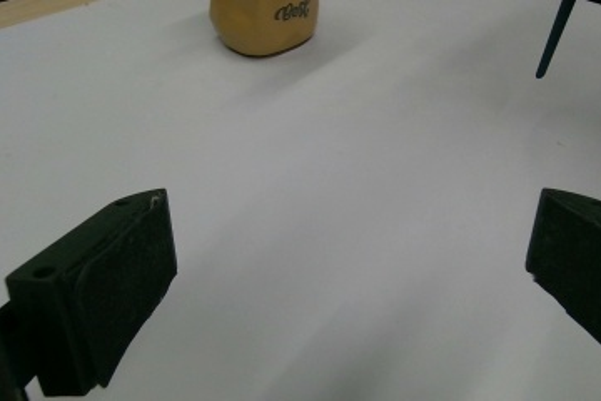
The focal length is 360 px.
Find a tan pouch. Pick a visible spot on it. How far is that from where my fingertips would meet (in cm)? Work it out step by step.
Where the fingertips would meet: at (358, 207), depth ~ 11.2 cm
Tan pouch: at (262, 27), depth ~ 25.6 cm
Ahead = object depth - fingertip depth = 25.6 - 11.2 = 14.4 cm
Right of the fingertips ~ -5.5 cm
Down from the fingertips ~ -12.5 cm
Distance = sqrt(ahead**2 + right**2 + down**2) = sqrt(14.4**2 + (-5.5)**2 + (-12.5)**2) = 19.8 cm
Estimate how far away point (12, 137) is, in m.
0.207
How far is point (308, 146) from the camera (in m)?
0.221
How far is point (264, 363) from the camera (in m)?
0.141
